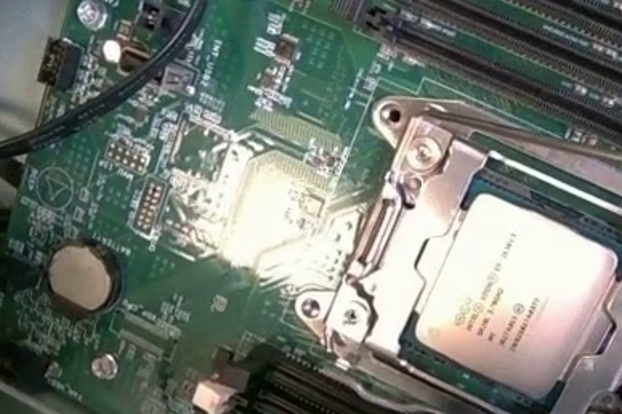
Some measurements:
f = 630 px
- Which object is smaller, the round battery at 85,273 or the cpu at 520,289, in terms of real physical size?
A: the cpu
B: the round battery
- B: the round battery
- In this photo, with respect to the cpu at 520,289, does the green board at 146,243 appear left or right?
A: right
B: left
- B: left
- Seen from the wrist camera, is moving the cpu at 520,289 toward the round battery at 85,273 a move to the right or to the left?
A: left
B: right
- A: left
